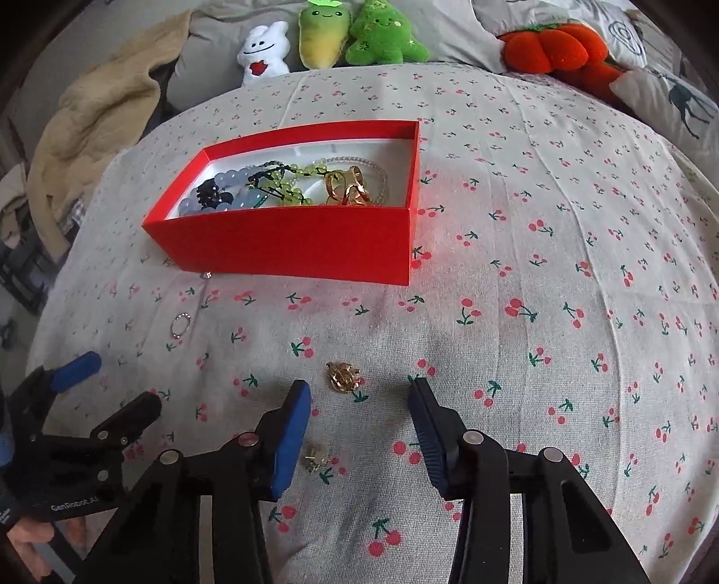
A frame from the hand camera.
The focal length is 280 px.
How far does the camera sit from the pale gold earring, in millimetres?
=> 111
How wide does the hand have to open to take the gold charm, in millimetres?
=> 14
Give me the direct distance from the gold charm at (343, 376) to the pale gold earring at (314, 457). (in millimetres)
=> 40
